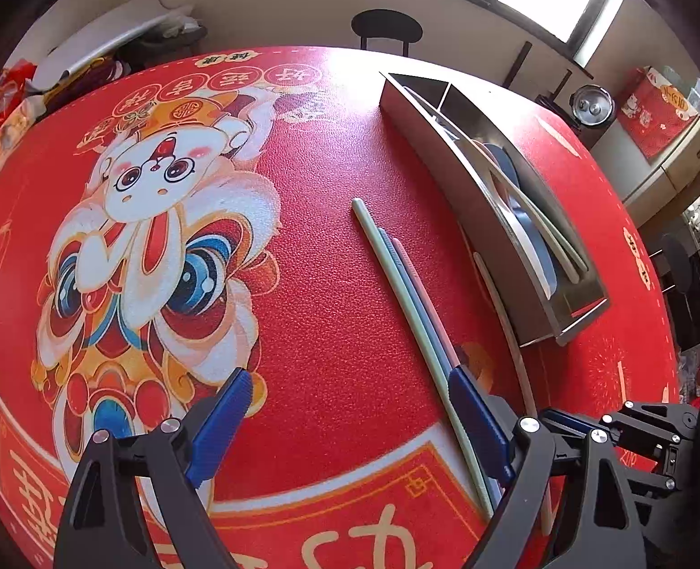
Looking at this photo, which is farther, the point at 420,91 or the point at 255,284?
the point at 420,91

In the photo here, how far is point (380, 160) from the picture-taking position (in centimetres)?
21.0

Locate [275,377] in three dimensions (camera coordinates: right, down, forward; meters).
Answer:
(-0.037, 0.047, 0.131)

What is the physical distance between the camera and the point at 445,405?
0.447ft

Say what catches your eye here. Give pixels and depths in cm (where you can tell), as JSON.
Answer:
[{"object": "dark chair", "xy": [387, 27]}, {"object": "steel pot", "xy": [592, 106]}, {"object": "red printed mat", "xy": [315, 273], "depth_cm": 15.9}]

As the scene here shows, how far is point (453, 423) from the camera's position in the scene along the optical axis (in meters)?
0.131

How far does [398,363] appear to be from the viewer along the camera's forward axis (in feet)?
0.474

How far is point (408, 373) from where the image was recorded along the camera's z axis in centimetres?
14.3

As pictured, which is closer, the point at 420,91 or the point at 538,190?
the point at 538,190

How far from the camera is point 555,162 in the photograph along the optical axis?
29.8 cm

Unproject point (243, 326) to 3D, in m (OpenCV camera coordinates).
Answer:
(-0.057, 0.022, 0.139)

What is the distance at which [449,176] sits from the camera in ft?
0.620

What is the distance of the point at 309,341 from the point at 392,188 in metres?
0.128

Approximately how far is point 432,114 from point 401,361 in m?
0.206

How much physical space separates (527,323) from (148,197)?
281mm

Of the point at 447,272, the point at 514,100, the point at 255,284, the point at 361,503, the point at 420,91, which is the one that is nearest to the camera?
the point at 361,503

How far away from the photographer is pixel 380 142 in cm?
22.2

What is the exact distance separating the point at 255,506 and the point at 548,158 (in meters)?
0.488
